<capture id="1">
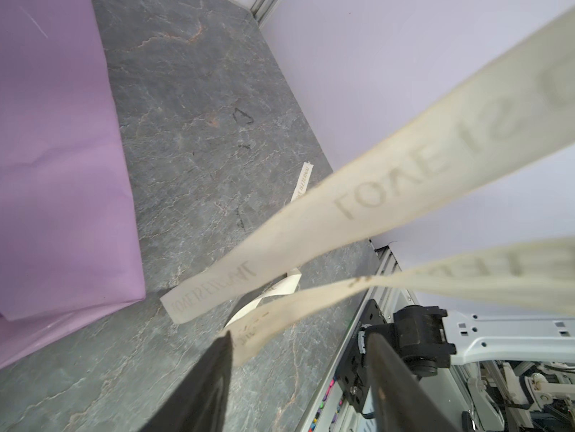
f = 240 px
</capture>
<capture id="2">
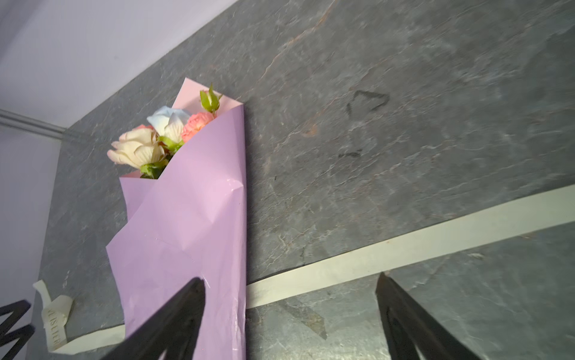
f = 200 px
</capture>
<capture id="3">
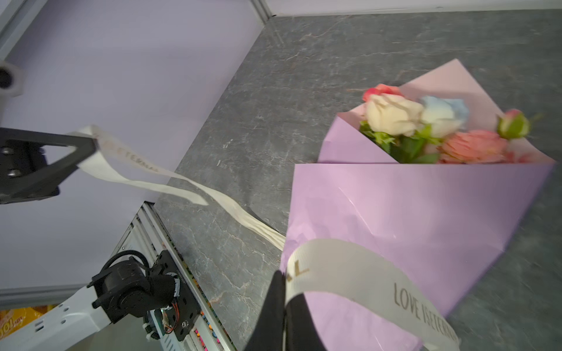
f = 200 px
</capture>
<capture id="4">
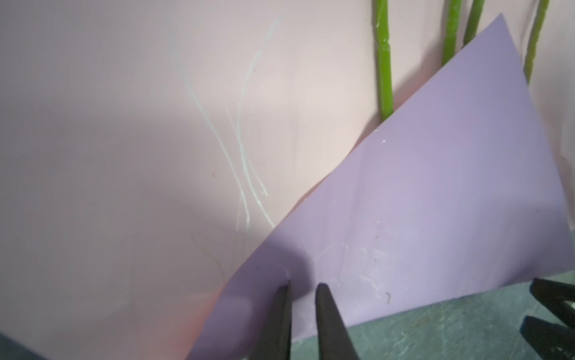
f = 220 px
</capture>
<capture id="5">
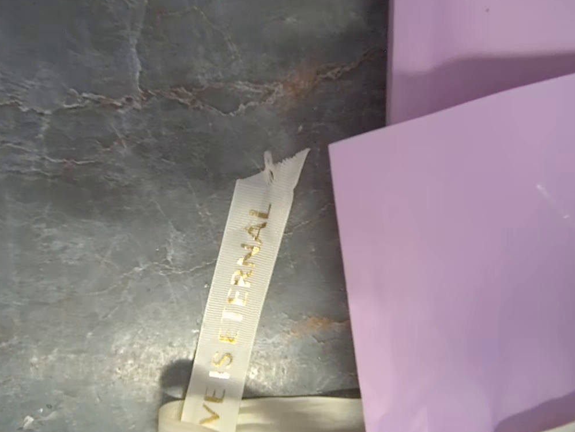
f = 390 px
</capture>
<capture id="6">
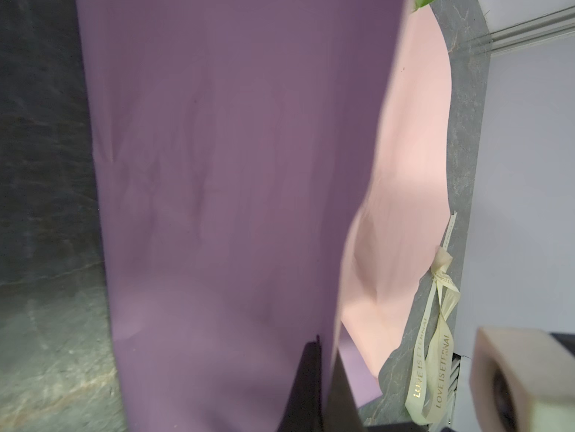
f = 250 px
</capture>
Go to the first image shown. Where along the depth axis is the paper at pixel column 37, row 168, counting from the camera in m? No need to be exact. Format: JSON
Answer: {"answer_m": 0.20}
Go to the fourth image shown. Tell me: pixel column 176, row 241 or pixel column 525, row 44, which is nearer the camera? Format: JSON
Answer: {"answer": "pixel column 176, row 241"}
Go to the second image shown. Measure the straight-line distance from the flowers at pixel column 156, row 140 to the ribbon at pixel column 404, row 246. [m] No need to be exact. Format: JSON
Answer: {"answer_m": 0.35}
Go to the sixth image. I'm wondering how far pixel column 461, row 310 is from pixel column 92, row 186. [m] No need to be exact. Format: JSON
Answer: {"answer_m": 0.72}
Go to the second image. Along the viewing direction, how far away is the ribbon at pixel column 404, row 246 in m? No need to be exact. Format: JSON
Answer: {"answer_m": 0.20}
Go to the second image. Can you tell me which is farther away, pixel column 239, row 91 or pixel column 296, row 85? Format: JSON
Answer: {"answer": "pixel column 239, row 91"}
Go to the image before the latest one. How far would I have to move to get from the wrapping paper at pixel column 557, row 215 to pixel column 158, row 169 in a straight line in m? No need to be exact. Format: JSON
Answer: {"answer_m": 0.15}
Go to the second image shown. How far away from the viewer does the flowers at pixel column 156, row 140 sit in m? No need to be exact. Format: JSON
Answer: {"answer_m": 0.31}
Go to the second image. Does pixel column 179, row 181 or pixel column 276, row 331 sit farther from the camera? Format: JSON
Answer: {"answer": "pixel column 179, row 181"}
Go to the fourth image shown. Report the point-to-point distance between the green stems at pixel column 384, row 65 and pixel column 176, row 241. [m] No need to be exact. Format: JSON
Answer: {"answer_m": 0.11}
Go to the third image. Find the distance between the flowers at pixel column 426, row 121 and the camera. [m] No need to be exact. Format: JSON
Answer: {"answer_m": 0.27}
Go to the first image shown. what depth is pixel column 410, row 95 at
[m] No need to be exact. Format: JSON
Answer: {"answer_m": 0.56}
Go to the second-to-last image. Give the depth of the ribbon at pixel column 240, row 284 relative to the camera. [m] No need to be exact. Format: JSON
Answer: {"answer_m": 0.17}
